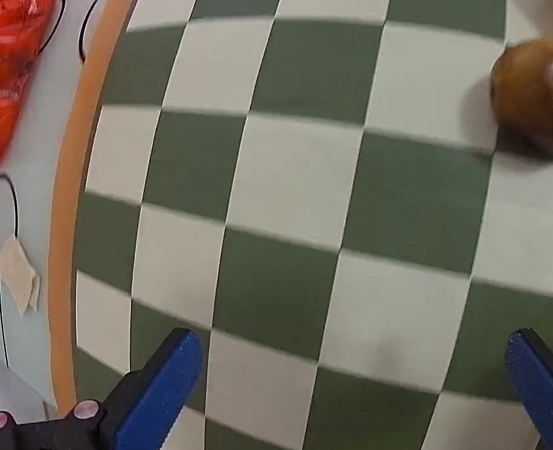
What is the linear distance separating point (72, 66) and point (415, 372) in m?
0.425

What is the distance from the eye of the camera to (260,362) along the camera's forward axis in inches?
9.57

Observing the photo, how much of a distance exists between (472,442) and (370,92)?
23.9 centimetres

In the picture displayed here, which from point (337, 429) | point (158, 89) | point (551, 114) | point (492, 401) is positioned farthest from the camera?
point (158, 89)

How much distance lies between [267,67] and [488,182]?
0.164 metres

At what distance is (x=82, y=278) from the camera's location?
0.312 metres

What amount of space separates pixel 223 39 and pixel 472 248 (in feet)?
0.749

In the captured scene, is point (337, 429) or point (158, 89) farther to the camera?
point (158, 89)

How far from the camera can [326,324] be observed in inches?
8.86

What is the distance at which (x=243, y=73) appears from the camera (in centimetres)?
24.8

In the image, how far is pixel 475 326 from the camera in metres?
0.190

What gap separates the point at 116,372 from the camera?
0.299 metres

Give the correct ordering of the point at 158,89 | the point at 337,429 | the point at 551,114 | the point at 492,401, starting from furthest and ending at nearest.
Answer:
the point at 158,89
the point at 337,429
the point at 492,401
the point at 551,114

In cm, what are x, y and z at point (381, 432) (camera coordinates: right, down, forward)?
(6.4, 13.8, 21.1)

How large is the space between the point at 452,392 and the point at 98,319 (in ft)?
0.965

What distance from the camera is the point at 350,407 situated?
219 mm

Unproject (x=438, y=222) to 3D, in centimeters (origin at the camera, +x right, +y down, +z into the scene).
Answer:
(9.3, -0.2, 20.0)

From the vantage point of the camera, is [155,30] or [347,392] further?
[155,30]

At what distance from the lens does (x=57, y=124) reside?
336 mm

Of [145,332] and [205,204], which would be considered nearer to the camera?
[205,204]

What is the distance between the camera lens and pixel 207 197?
10.13 inches

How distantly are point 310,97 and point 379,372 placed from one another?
0.593ft

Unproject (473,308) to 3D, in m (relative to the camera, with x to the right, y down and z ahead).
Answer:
(0.114, 0.050, 0.191)
